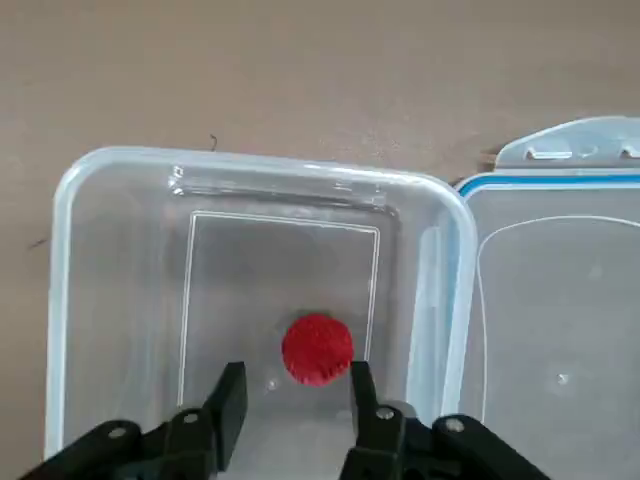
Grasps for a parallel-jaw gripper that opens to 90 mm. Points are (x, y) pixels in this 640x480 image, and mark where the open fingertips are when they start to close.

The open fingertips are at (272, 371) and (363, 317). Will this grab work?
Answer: Yes

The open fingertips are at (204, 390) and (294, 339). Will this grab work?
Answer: No

